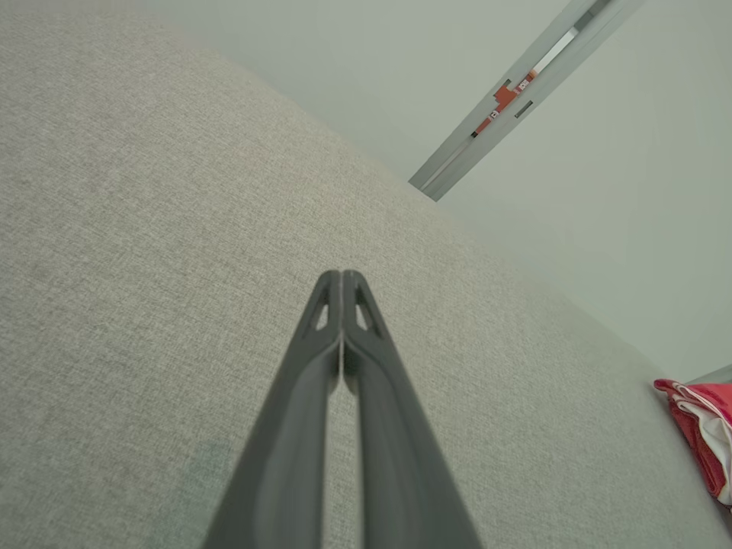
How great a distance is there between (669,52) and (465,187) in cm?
37.3

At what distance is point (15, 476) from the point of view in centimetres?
11.4

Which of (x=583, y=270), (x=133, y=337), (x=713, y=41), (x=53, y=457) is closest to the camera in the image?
(x=53, y=457)

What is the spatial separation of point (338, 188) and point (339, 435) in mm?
210

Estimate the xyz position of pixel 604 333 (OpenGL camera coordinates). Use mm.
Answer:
(338, -84, -555)

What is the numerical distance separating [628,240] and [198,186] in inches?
34.88

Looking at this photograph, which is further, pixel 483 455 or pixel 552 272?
pixel 552 272

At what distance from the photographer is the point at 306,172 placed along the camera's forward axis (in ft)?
1.029

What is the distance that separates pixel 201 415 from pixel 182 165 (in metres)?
0.162

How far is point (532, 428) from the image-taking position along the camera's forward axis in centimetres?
29.4

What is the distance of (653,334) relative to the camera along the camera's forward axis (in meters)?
0.989

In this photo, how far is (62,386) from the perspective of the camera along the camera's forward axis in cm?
13.3

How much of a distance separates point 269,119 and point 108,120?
149mm

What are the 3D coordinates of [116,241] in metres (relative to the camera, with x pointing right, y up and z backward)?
(-0.128, 0.017, -0.177)

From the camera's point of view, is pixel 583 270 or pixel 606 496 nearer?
pixel 606 496

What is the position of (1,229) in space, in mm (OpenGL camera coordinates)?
(-164, 20, -147)

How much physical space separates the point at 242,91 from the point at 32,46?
0.166 metres

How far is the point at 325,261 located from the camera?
0.260 m

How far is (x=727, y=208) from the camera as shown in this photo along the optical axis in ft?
2.462

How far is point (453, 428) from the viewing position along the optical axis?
24.4 centimetres

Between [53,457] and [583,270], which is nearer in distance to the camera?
[53,457]

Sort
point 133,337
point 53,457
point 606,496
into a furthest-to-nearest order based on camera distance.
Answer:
point 606,496, point 133,337, point 53,457

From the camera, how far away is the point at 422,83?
0.657m
